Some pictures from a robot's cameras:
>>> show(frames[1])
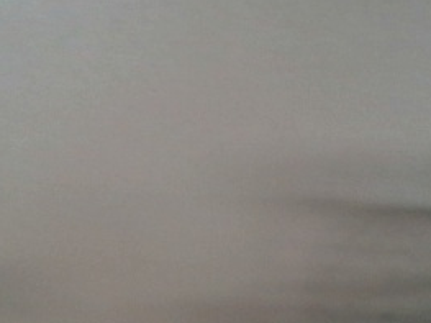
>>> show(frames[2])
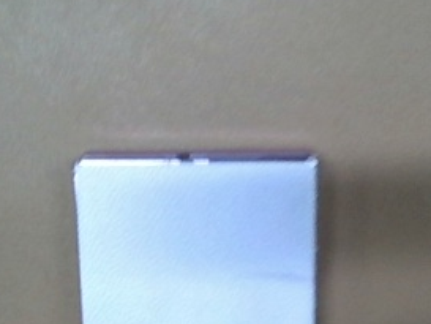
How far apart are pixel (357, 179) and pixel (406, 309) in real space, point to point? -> The distance is about 4.7 cm.
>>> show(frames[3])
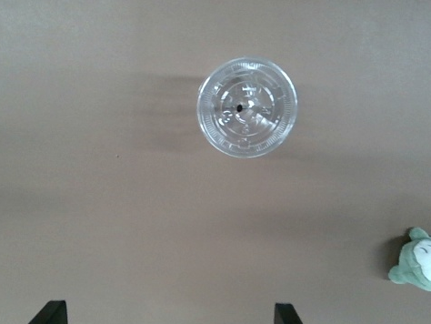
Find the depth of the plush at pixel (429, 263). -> It's roughly 50.0 cm from the lens.
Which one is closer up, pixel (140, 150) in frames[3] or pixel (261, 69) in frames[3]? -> pixel (261, 69) in frames[3]
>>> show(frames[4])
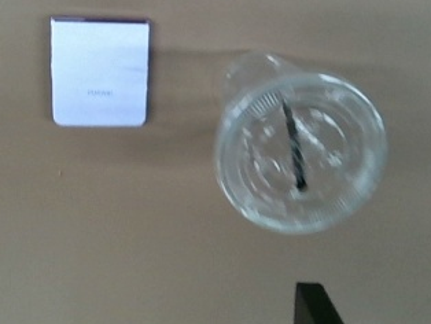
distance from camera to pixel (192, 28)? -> It's about 41.4 cm away.
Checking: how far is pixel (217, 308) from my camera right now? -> Roughly 53.3 cm.
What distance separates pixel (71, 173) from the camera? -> Somewhere near 45.4 cm.
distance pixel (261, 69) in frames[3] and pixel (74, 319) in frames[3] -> Around 50.1 cm.
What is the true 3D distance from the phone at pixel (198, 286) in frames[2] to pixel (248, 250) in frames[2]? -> 2.0 cm or so.
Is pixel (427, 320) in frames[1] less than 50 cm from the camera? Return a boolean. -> true
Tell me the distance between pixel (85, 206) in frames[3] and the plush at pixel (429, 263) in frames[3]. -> roughly 50.3 cm
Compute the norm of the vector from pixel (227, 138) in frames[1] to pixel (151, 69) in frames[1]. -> Roughly 5.5 cm in a straight line.
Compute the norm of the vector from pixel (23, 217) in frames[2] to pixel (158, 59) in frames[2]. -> Best guess: 7.1 cm.
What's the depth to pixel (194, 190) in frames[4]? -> 47.5 cm from the camera.
